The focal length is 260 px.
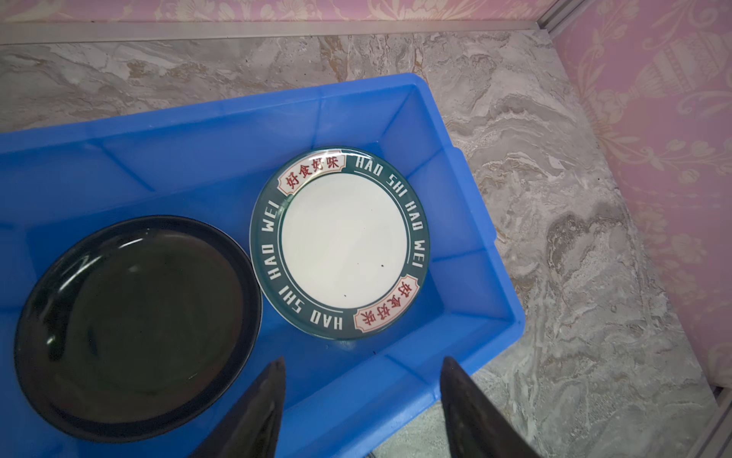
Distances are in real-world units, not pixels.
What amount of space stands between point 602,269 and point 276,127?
52.3cm

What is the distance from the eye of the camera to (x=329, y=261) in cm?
25.9

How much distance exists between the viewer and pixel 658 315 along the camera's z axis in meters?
0.435

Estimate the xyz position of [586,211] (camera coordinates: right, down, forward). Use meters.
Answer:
(0.376, -0.021, 0.433)

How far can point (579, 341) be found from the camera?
368 millimetres

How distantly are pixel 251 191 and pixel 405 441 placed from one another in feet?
0.950

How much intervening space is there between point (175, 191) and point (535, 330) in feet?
1.489

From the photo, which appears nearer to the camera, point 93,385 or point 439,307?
point 93,385

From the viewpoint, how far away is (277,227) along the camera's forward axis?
0.246 meters

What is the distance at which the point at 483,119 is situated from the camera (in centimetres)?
40.1

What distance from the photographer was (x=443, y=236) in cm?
27.0

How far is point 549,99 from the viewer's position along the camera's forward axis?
18.40 inches

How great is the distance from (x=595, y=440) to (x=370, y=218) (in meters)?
0.411

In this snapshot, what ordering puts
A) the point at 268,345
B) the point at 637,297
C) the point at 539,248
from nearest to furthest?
the point at 268,345
the point at 539,248
the point at 637,297

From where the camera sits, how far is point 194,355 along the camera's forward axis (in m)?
0.201

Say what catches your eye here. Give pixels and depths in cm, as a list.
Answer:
- black plate (134, 324): 19.4 cm

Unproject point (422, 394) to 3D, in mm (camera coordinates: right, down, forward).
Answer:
(42, 112, 182)

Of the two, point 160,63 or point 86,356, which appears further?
point 160,63
